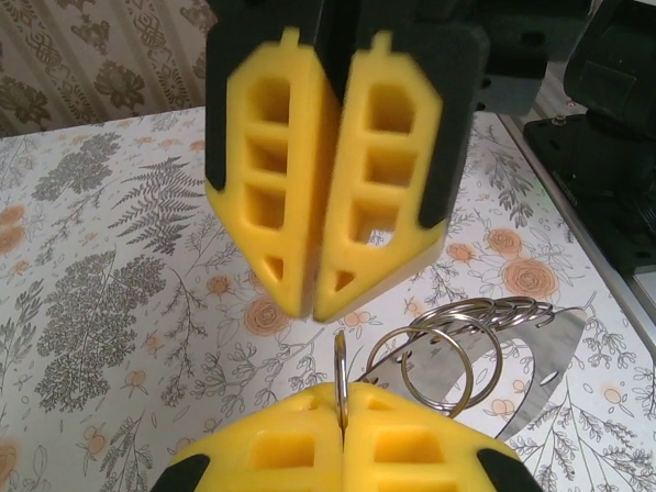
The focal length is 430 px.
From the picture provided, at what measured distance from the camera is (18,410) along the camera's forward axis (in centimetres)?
30.6

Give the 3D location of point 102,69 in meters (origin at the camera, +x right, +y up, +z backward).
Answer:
(-0.307, 0.240, -0.583)

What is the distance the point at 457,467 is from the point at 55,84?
0.712 m

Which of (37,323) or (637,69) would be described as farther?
(37,323)

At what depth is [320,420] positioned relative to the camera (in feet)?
0.243

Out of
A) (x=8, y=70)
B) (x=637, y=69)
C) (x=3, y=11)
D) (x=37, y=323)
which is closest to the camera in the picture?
(x=637, y=69)

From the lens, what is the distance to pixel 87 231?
431 millimetres

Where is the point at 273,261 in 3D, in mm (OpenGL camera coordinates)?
(-13, -4, -103)

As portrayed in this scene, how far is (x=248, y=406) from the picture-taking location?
286 millimetres

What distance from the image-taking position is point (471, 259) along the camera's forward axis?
344 millimetres

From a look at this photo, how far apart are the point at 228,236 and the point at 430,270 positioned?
7.31 inches

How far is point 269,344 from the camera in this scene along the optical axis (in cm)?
31.6

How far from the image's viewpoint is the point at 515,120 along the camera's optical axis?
46.3 centimetres

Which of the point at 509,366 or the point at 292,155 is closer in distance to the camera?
the point at 292,155

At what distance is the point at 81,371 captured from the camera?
0.321 metres

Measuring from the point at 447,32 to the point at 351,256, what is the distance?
48mm

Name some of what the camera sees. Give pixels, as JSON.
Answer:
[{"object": "thin metal keyring", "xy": [340, 366]}]

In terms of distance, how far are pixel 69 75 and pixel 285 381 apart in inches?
21.42
